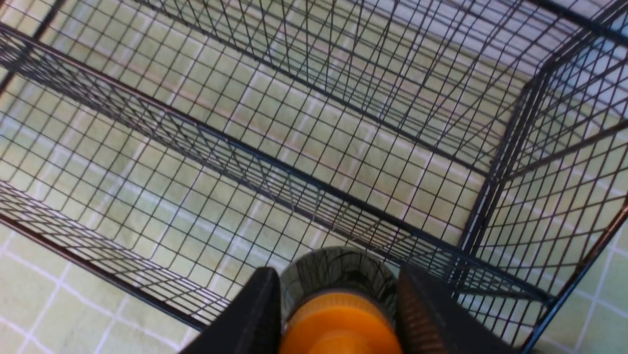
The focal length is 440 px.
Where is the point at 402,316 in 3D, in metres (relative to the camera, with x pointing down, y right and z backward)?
(0.032, 0.019, -0.108)

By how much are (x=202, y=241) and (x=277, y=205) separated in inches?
2.34

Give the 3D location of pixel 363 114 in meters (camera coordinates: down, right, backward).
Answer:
(-0.054, 0.030, -0.339)

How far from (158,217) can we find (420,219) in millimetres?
192

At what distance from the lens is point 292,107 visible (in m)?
0.339

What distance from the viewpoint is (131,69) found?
1.144 feet

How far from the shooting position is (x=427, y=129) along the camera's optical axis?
0.338m

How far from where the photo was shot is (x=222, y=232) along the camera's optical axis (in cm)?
32.2

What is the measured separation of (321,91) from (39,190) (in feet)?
0.727

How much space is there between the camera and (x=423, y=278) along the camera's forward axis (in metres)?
0.106

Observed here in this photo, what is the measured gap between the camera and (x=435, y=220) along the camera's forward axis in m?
0.325

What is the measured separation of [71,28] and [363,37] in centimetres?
23.3

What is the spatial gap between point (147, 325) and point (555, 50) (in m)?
0.333

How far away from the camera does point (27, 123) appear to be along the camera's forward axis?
339 millimetres

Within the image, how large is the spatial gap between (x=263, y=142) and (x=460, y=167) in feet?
0.488

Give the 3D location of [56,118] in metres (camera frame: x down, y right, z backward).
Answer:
(-0.051, -0.203, -0.340)

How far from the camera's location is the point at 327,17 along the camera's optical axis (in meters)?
0.347

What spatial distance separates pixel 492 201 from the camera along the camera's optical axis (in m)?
0.327
